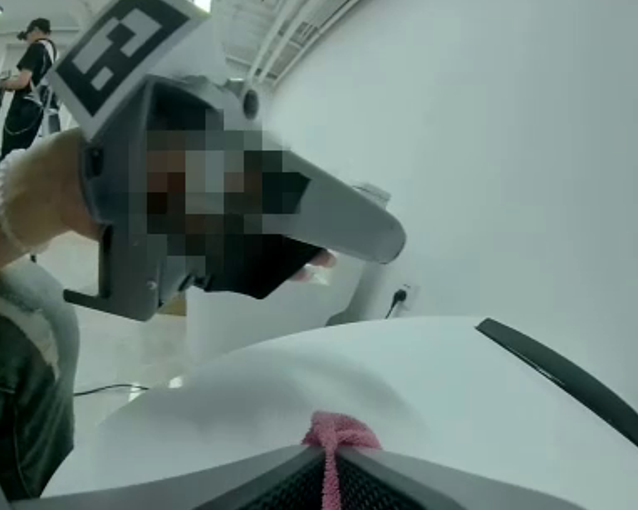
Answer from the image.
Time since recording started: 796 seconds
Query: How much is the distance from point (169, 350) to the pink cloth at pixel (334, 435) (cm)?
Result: 91.2
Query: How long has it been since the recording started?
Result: It has been 796 seconds since the recording started.
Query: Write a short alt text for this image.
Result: A gripper's view of a pink cloth and a hand-held grey device in a white room.
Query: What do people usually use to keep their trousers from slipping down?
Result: A belt
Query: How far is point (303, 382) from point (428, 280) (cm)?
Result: 65.3
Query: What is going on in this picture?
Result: A gripper holds a pink cloth over a white surface while a person's hand holds another grey gripper-like device with a black-and-white marker on it, and someone in a black cap stands in the background.
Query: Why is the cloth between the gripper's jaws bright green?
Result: The cloth in the jaws isn't green; it is pink.
